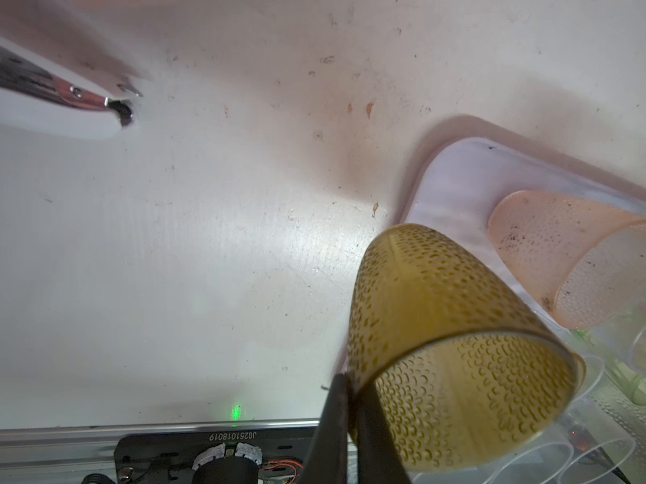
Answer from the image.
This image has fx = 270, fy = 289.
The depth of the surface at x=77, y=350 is 22 centimetres.
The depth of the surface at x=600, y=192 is 20 centimetres.
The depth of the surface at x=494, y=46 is 15 centimetres.
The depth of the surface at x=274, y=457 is 31 centimetres.
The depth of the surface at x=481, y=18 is 15 centimetres.
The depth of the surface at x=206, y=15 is 14 centimetres.
